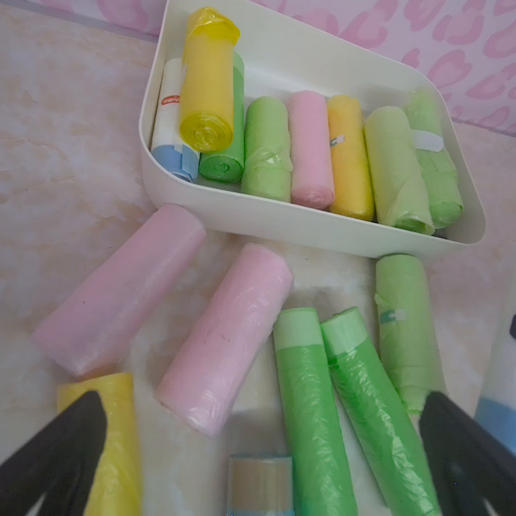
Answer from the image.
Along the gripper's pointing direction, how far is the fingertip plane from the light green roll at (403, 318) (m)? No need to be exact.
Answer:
~0.17 meters
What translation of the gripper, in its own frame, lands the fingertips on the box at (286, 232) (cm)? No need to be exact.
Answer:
right by 2 centimeters, down by 5 centimeters, forward by 20 centimeters
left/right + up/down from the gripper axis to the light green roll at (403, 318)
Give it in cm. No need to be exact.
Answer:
right by 13 centimeters, down by 12 centimeters
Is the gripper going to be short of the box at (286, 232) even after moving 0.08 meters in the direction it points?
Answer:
yes
